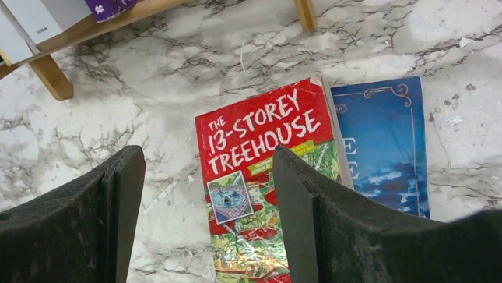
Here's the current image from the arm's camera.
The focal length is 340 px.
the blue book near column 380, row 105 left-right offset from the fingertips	13.0 cm right.
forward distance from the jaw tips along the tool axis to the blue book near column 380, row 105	8.8 cm.
